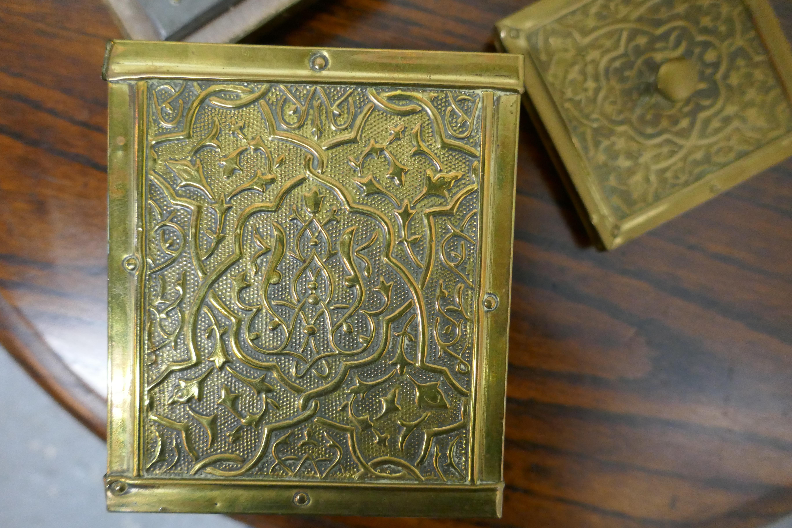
Camera distance of the brass strip trim @ <300, 66>, in cm? Answer in JSON.
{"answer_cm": 18.2}

Tell me how wide the raised brass border frame @ <128, 278> is. Use cm. Answer in JSON.
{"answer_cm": 11.3}

Distance of the raised brass border frame @ <128, 278> from the lens, in cm? Answer in JSON.
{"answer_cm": 18.3}

From the image, estimate how long the brass strip trim @ <300, 66> really is. Use cm. Answer in JSON.
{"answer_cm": 11.5}

Can you estimate how wide the embossed brass lid @ <310, 278> actually is, in cm? Answer in JSON.
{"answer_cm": 11.3}

I'd like the distance from the camera to the embossed brass lid @ <310, 278>. Use cm. Answer in JSON.
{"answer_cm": 18.4}

Using depth, how far is the brass strip trim @ <300, 66> from the raised brass border frame @ <128, 278>, in cm? Answer in JSON.
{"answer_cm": 7.6}

